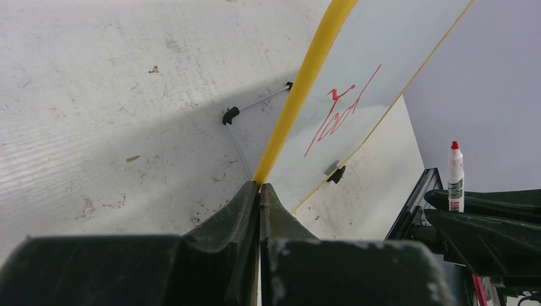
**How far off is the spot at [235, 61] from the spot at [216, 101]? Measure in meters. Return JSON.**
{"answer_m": 0.065}

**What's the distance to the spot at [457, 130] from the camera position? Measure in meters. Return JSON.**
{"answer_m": 0.761}

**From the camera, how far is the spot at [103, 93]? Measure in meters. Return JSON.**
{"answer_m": 0.240}

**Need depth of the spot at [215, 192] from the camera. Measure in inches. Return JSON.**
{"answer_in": 12.0}

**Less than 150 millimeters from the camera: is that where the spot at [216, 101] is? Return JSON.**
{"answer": false}

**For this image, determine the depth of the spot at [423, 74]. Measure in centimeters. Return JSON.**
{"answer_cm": 75.9}

